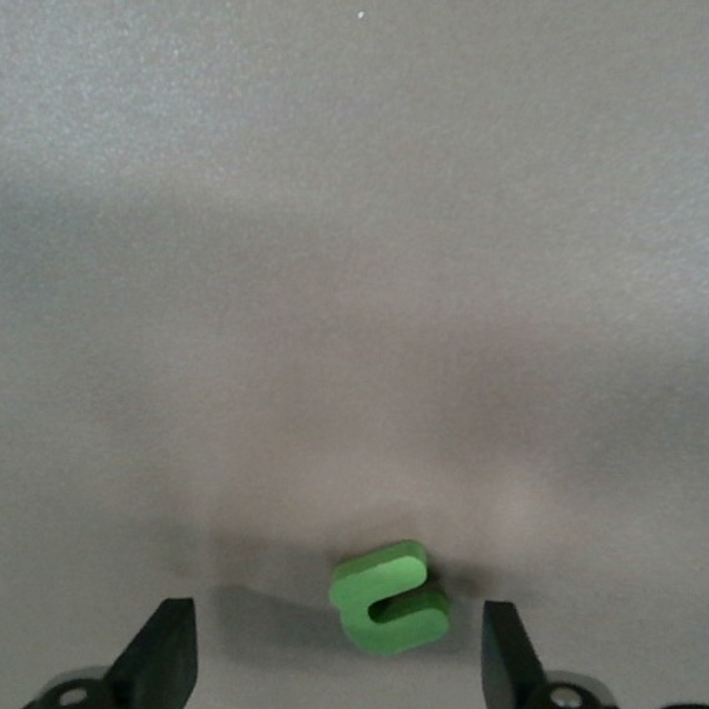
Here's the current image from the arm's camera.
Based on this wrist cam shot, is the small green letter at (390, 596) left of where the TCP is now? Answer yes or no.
no
